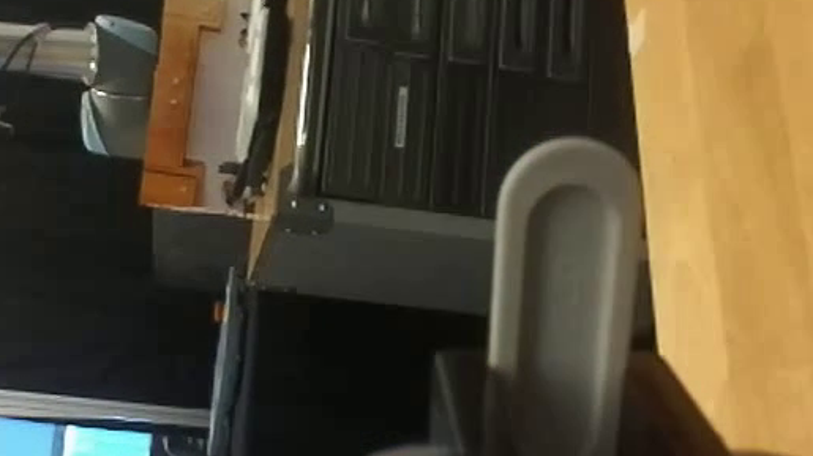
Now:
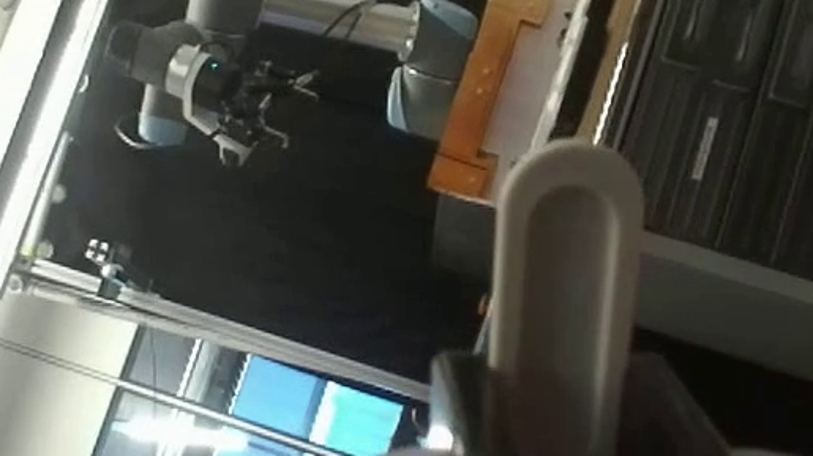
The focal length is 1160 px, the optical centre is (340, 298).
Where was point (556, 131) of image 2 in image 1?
[259, 124]
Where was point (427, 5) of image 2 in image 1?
[102, 25]
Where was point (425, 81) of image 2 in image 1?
[116, 101]
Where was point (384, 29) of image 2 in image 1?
[64, 55]
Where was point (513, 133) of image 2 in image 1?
[213, 136]
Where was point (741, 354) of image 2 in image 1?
[469, 308]
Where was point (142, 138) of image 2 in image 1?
out of view
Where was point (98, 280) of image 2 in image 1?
out of view
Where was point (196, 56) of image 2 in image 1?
out of view
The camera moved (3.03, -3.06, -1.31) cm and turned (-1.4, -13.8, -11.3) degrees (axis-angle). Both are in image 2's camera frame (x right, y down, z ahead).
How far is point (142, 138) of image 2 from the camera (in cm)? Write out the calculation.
In image 1: out of view, so can't triangulate
Estimated depth ≈ 172.5 cm
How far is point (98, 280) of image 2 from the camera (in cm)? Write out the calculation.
In image 1: out of view, so can't triangulate
Estimated depth ≈ 271.3 cm
